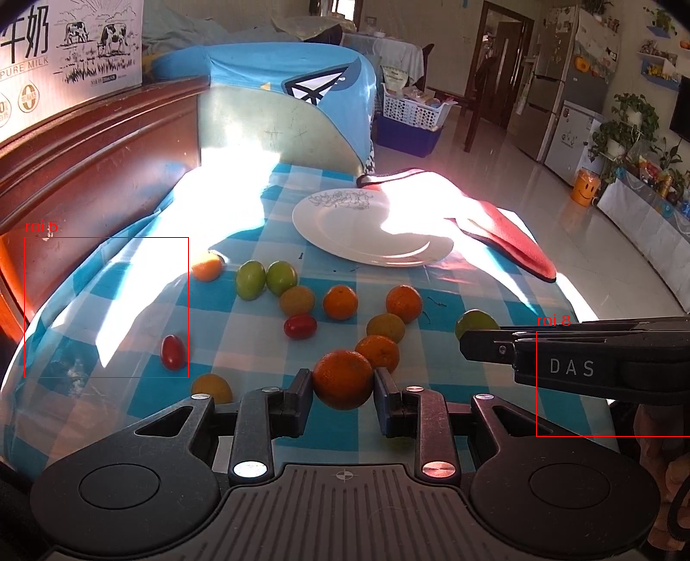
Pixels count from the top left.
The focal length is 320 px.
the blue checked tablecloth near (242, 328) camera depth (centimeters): 26.1
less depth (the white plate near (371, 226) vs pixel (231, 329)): pixel (231, 329)
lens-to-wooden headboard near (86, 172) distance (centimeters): 24.0
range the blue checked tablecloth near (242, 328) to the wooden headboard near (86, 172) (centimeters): 24.7
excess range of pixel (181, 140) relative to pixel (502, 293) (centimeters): 9.2
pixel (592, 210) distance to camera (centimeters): 186.7
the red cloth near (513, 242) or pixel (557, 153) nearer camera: red cloth near (513, 242)
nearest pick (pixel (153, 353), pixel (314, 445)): pixel (314, 445)
